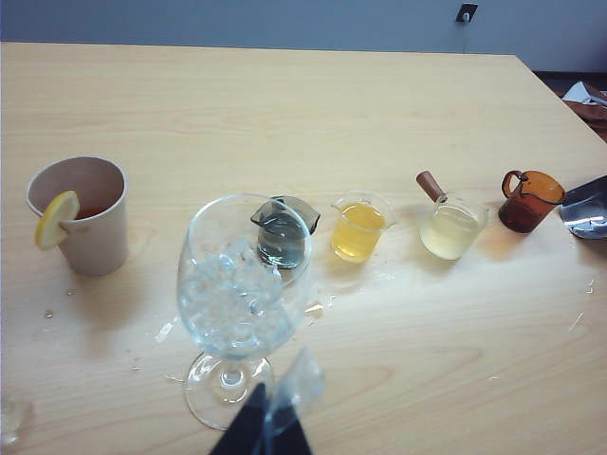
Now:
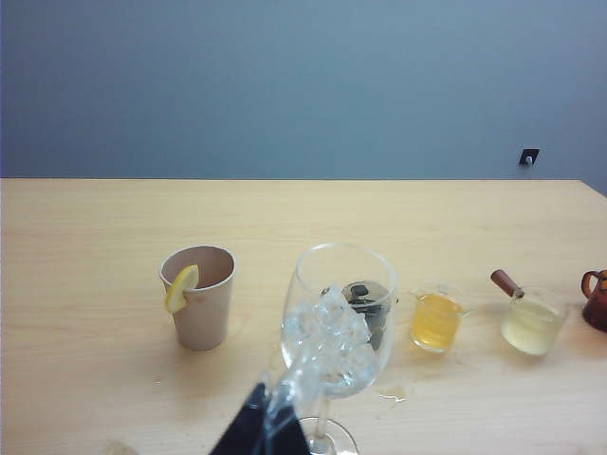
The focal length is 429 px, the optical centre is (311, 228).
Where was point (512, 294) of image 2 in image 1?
[436, 199]
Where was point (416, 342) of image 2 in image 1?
[337, 253]
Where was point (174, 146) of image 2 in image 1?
out of view
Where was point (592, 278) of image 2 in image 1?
[513, 178]
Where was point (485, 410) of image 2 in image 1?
[398, 320]
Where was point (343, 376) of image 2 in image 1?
[251, 346]
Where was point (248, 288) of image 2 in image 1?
[151, 196]
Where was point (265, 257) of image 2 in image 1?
[171, 155]
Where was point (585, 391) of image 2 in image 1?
[491, 295]
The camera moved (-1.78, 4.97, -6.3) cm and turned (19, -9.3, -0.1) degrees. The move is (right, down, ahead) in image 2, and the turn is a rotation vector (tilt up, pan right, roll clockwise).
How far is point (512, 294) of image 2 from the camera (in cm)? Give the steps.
In image 1: (436, 199)
Lens distortion: small
With the camera's turn undone = (436, 199) rotated by (-19, 9.3, 0.1) degrees = (523, 348)
Shift in y = 348 - 294 = 54 px
Pixels from centre = 348 - 228 = 120 px
Depth = (focal length * move down - pixels from centre * move ahead) / shift = (429 * 4.97 - 120 * (-6.3)) / 54 = (2132.13 - (-756)) / 54 = 2888.13 / 54 = 53.5 cm
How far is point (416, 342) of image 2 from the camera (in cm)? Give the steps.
In image 1: (337, 253)
Lens distortion: small
With the camera's turn undone = (337, 253) rotated by (-19, 9.3, 0.1) degrees = (414, 407)
Shift in y = 407 - 342 = 65 px
Pixels from centre = 407 - 228 = 179 px
Depth = (focal length * move down - pixels from centre * move ahead) / shift = (429 * 4.97 - 179 * (-6.3)) / 65 = (2132.13 - (-1127.7)) / 65 = 3259.83 / 65 = 50.2 cm
